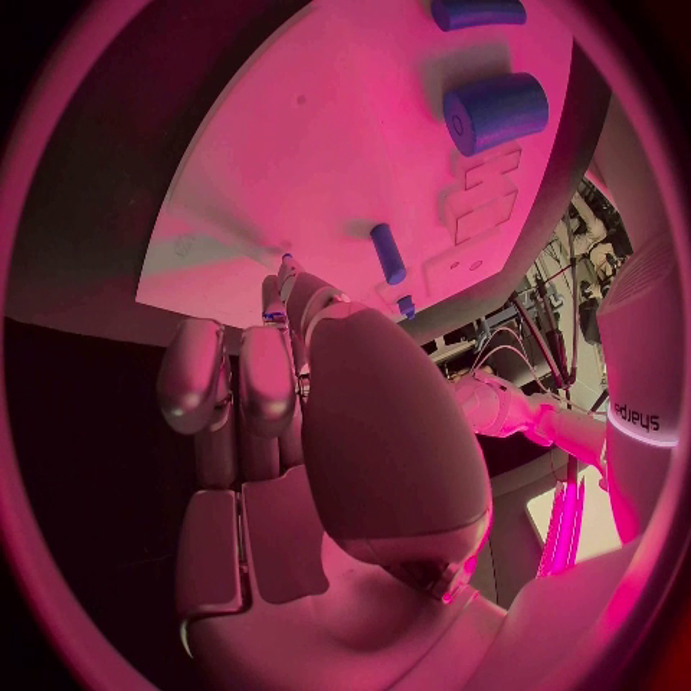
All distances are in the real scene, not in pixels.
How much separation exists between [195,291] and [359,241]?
0.522 ft

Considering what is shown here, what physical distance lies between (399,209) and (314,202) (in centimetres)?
6.9

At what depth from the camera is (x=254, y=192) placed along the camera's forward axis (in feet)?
0.31

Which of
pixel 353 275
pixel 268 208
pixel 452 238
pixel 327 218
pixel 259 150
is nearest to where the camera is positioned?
pixel 259 150

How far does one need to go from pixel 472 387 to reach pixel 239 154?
0.43 metres

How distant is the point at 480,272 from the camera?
0.27m

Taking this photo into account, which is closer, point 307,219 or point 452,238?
point 307,219

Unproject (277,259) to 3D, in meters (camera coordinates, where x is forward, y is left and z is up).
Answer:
(0.148, 0.052, 0.056)

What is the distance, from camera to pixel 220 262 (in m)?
0.14

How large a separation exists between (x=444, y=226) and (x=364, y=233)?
0.09 m

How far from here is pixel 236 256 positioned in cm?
14.0

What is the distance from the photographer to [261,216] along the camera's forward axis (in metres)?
0.11

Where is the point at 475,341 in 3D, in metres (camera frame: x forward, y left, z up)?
(1.486, -1.210, 0.021)

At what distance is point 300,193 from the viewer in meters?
0.11

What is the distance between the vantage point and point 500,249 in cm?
22.5

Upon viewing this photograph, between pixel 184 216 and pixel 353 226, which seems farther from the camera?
pixel 353 226

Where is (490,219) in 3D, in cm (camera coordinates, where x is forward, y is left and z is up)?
(14.3, -14.9, 10.0)

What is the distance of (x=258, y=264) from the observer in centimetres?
15.4

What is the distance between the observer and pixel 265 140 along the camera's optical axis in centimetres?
7.2

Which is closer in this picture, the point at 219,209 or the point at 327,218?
the point at 219,209

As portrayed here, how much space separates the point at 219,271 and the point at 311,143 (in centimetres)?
11.7

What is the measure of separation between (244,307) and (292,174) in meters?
0.14

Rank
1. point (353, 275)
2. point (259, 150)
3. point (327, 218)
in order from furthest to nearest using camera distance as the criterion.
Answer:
1. point (353, 275)
2. point (327, 218)
3. point (259, 150)
